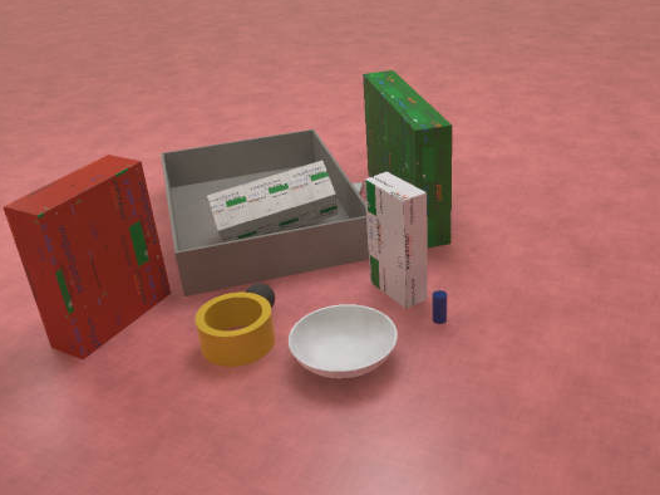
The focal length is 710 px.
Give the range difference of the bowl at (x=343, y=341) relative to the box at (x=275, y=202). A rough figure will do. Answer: -19 cm
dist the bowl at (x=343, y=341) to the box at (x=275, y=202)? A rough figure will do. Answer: 29 cm
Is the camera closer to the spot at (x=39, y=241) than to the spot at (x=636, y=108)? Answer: yes
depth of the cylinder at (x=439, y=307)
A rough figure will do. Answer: 94 cm
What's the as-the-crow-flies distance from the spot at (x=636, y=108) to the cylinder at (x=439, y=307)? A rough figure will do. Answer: 94 cm
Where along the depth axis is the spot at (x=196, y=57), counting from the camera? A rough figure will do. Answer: 225 cm
